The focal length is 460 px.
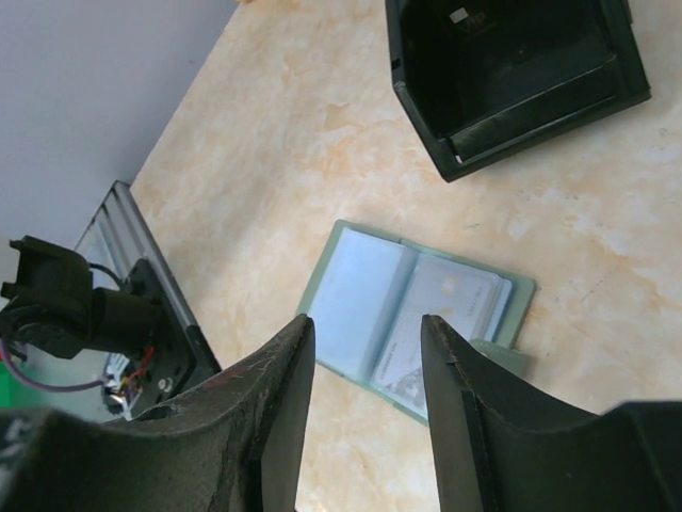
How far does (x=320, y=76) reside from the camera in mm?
460

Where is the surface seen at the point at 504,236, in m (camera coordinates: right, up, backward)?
(0.101, 0.012, -0.277)

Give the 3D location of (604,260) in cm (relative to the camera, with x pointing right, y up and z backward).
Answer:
(14.1, -0.3, -23.4)

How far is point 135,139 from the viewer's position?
710mm

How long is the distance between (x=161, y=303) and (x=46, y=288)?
0.113 meters

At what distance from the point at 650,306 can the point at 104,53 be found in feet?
2.259

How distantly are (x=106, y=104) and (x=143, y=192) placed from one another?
0.443 feet

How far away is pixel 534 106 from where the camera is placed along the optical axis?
24.5cm

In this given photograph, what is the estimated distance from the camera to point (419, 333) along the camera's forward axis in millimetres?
286

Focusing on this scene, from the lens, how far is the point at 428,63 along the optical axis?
0.950 ft

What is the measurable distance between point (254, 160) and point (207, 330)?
180mm

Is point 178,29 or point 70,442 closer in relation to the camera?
point 70,442

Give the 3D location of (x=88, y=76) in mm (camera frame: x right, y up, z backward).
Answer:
(-331, 237, -637)

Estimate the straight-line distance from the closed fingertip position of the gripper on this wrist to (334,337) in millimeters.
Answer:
174

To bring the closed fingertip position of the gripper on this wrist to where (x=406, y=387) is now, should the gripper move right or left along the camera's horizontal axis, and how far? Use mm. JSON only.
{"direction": "right", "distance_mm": 31}

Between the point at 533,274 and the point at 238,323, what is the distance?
0.272 meters

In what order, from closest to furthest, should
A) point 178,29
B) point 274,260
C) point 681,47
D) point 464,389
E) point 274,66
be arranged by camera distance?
point 464,389
point 681,47
point 274,260
point 274,66
point 178,29

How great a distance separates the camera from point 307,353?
129 mm

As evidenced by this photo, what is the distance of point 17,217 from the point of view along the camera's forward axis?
0.684 meters

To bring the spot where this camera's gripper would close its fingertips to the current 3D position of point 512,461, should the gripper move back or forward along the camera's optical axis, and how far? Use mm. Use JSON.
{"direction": "back", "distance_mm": 96}

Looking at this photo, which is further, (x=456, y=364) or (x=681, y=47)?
(x=681, y=47)

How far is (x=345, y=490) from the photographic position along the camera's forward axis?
301 millimetres

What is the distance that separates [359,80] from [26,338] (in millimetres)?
362

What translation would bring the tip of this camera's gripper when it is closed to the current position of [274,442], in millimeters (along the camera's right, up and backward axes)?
(-21, -13, 63)

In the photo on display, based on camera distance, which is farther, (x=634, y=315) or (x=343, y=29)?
(x=343, y=29)

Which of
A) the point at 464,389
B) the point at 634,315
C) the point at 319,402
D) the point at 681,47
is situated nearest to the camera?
the point at 464,389

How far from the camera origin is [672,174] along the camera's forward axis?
224mm
